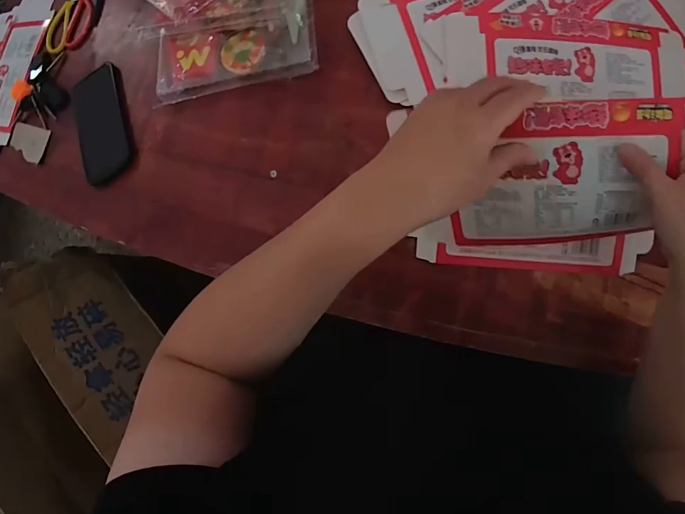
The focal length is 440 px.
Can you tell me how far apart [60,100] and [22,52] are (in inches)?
6.71

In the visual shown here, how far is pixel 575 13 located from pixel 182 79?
1.495 ft

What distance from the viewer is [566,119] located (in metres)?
0.284

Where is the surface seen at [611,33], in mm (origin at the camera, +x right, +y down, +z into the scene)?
(280, -228, 350)

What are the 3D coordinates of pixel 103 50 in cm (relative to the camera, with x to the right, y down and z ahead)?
(-35.7, -28.7, 51.6)

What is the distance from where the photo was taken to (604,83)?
0.363 m

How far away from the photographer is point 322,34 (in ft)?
1.468

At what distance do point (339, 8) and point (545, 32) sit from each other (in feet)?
0.773

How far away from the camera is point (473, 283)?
43.2 cm

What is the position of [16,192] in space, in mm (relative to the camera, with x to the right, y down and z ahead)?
(-507, -80, 533)

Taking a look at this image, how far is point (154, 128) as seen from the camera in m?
0.500

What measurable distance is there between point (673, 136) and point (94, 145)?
2.074ft

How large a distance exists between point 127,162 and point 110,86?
0.118 meters

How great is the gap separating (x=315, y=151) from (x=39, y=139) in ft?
1.404

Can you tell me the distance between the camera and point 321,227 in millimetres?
294

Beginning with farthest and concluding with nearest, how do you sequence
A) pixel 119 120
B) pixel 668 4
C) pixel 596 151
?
1. pixel 119 120
2. pixel 668 4
3. pixel 596 151

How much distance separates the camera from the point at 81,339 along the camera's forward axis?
0.585 m

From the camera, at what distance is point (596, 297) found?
15.97 inches

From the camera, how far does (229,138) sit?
1.557ft

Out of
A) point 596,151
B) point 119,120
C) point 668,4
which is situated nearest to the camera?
point 596,151

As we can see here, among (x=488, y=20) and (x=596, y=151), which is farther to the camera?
(x=488, y=20)

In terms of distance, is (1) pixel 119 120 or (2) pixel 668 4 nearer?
(2) pixel 668 4
